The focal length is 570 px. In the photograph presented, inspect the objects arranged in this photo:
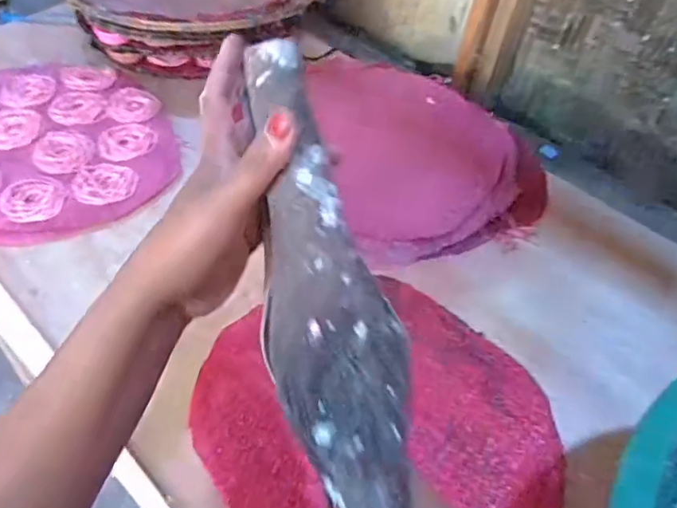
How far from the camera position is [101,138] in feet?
2.50

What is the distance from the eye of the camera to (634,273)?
76.5cm

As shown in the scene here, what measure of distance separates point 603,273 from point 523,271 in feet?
0.33

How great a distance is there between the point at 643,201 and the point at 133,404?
0.90 m

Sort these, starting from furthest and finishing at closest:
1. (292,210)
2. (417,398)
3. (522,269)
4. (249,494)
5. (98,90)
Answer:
(98,90)
(522,269)
(417,398)
(249,494)
(292,210)

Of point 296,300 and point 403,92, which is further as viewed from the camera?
point 403,92

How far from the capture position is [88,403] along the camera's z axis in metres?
0.29

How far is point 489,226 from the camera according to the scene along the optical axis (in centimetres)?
74.4

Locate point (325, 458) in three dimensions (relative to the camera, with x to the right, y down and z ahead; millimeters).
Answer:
(-7, 93, 268)

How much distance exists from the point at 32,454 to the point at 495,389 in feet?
1.50

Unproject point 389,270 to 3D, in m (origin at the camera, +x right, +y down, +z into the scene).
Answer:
(0.056, 0.018, 0.673)

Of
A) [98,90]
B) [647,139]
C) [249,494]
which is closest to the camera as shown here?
[249,494]

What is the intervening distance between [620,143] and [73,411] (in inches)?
35.96

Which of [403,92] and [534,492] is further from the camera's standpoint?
[403,92]

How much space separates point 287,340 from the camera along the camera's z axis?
0.877 feet

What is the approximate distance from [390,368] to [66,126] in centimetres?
68.3

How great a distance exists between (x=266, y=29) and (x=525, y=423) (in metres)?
0.67

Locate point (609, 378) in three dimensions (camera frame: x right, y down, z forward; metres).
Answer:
(0.283, 0.130, 0.647)

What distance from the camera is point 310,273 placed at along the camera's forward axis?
0.26m

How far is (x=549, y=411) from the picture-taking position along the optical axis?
606mm

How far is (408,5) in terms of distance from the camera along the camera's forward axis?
104.0 centimetres

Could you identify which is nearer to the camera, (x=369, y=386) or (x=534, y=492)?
(x=369, y=386)

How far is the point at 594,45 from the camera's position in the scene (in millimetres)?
897
